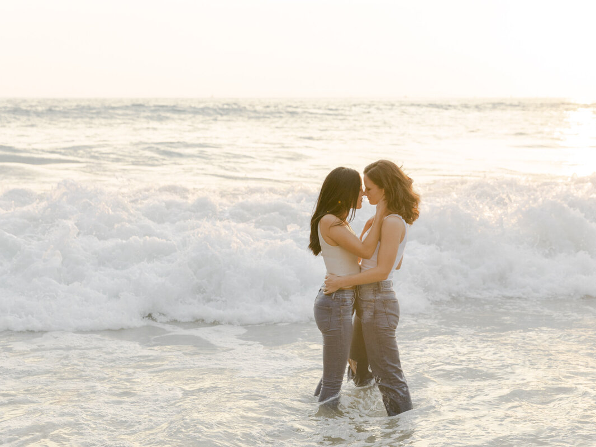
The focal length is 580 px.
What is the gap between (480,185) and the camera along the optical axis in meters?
11.7

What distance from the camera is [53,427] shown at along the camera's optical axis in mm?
4040

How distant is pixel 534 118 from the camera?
137ft

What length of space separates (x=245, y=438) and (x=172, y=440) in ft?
1.58

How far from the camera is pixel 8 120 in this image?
89.6 feet

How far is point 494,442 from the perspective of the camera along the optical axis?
377cm

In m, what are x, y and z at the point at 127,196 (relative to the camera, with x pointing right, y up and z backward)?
(-3.16, 0.49, -10.81)

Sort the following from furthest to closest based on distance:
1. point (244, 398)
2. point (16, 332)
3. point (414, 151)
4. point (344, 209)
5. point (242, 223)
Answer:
point (414, 151)
point (242, 223)
point (16, 332)
point (244, 398)
point (344, 209)

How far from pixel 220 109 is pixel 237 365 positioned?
33.5 m

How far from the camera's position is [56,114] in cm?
3130

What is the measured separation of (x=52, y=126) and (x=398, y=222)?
2517 cm

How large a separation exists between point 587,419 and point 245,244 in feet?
16.9

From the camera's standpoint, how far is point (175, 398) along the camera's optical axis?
15.0 ft

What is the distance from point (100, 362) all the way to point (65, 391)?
72cm

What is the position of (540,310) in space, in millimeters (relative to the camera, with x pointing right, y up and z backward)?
(3042, -1087, -7202)

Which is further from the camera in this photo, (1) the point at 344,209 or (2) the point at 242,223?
(2) the point at 242,223

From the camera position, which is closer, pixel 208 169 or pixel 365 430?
pixel 365 430

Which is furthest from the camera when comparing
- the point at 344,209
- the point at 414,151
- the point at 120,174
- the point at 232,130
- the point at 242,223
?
the point at 232,130

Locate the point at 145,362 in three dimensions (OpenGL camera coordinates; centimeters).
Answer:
(-143, -130, -545)

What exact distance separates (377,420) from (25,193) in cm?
867

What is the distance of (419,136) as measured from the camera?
85.7 ft

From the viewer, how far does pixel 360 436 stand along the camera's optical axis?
3.90m
